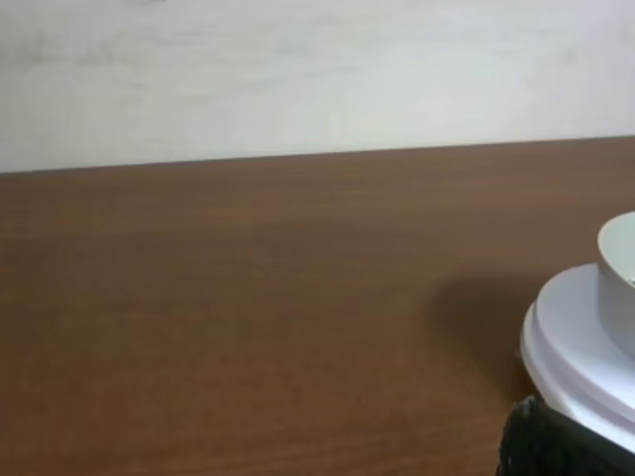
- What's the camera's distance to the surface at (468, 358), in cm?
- 36.2 centimetres
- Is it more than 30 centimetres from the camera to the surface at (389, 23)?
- yes
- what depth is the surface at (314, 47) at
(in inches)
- 22.8 inches
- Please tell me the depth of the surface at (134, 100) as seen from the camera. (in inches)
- 22.5 inches
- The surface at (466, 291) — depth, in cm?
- 42.2 centimetres
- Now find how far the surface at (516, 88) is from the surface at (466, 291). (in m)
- 0.322 metres
